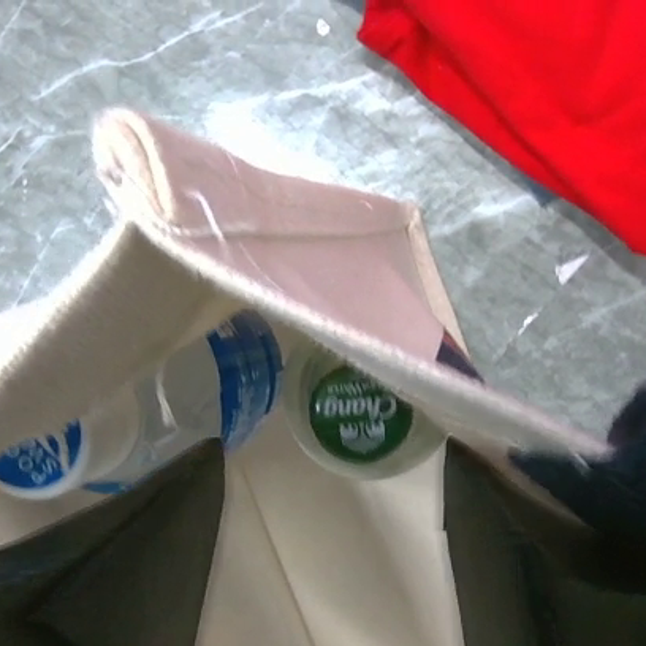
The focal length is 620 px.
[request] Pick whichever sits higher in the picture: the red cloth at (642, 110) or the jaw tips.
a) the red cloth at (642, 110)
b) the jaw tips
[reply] a
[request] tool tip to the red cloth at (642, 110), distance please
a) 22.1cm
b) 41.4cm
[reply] a
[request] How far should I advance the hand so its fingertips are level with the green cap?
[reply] 2.0cm.
